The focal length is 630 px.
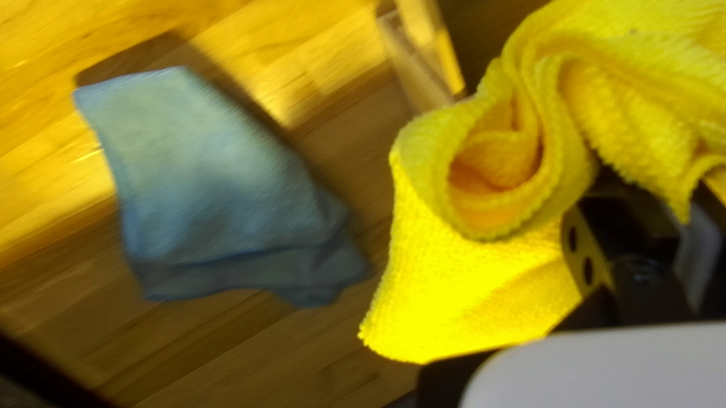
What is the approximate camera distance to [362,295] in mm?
612

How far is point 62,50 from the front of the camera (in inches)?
16.37

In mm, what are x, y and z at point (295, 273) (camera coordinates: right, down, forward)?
(-58, 61, 545)

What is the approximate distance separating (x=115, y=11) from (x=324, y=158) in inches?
7.40

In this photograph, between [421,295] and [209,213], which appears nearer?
[421,295]

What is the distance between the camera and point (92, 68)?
427 mm

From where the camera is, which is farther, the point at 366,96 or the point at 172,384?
the point at 172,384

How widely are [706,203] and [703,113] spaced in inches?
0.69

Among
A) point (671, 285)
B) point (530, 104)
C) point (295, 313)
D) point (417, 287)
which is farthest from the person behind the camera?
point (295, 313)

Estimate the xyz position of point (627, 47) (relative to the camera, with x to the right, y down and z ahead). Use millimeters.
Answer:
(52, -31, 122)

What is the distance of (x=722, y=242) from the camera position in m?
0.11

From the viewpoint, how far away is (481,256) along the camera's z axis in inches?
5.94

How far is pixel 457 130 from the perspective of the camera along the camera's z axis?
0.436ft

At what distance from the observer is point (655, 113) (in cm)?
12.3

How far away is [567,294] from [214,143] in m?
0.33

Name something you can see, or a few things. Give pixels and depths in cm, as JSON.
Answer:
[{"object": "yellow towel", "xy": [603, 95], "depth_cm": 12.6}]

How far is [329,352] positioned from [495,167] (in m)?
0.54

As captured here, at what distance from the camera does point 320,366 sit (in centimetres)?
65.0
